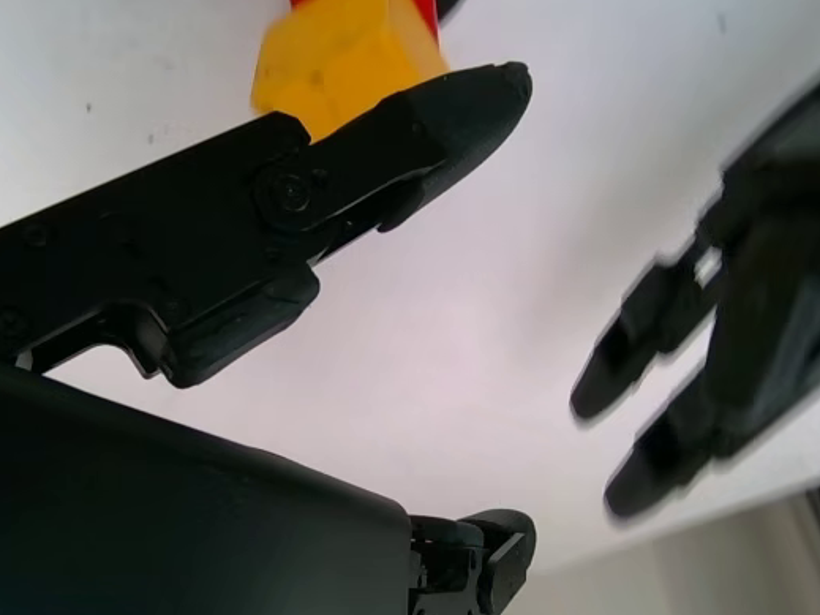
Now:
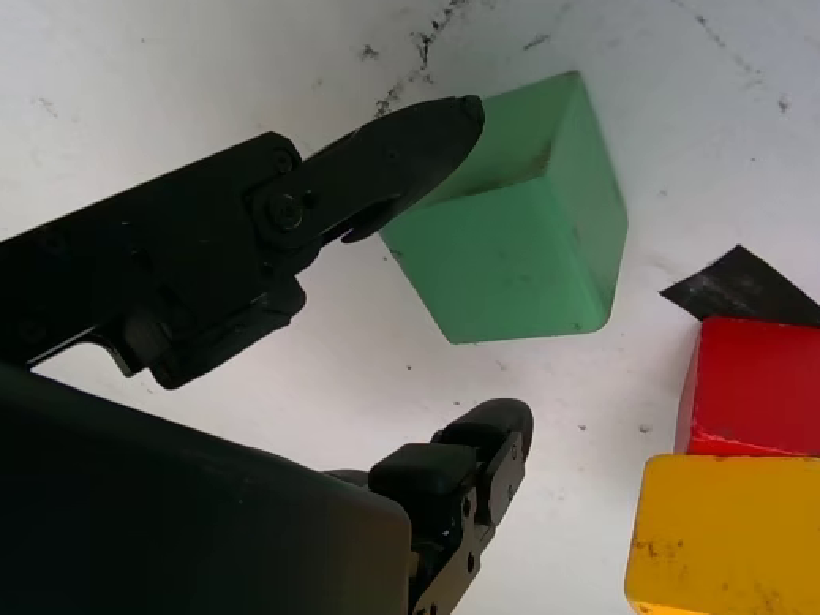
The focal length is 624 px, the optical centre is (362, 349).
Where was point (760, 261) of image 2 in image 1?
out of view
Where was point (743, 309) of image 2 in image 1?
out of view
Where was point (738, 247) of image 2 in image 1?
out of view
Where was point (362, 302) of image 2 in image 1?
[7, 34]
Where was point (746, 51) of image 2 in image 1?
out of view
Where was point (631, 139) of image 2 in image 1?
out of view
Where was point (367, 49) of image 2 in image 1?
out of view
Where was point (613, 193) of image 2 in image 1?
out of view
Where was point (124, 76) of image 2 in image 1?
out of view
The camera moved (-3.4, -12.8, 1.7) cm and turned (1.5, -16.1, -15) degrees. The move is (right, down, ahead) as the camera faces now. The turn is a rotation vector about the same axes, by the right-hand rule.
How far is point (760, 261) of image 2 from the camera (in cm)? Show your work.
Same point in image 1: out of view, so can't triangulate
Depth by eye ~ 17.9 cm
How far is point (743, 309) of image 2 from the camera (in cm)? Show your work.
Same point in image 1: out of view, so can't triangulate
Depth by eye ~ 19.4 cm
